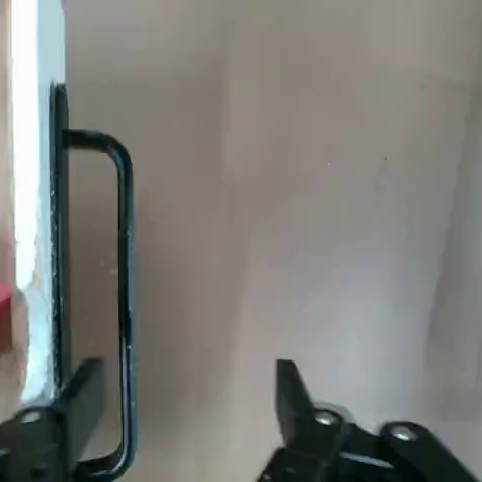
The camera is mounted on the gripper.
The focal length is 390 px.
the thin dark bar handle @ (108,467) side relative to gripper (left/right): left
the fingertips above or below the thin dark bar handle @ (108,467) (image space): above
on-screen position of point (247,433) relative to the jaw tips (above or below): below
